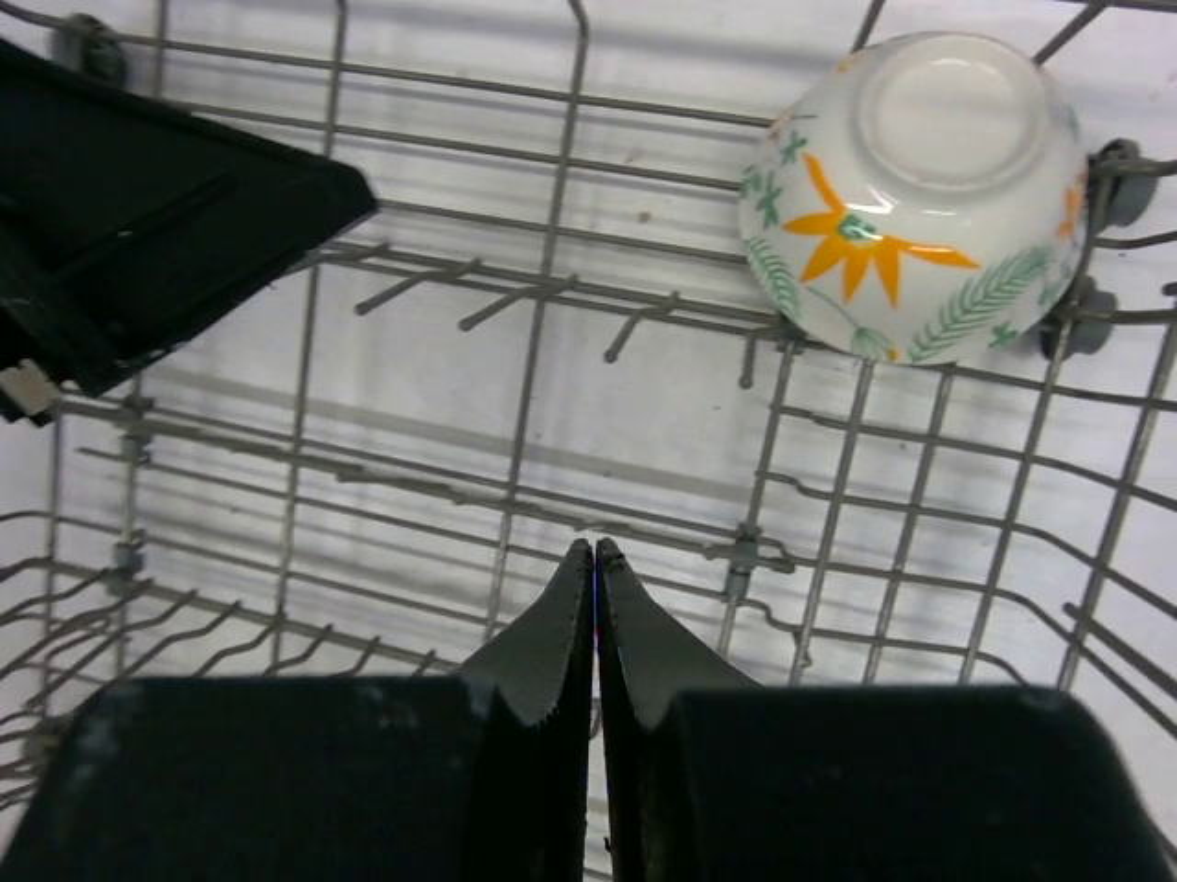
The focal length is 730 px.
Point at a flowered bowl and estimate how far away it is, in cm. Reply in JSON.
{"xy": [913, 221], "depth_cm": 21.3}
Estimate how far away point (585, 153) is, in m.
0.33
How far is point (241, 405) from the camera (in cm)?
36.8
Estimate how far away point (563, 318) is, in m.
0.34
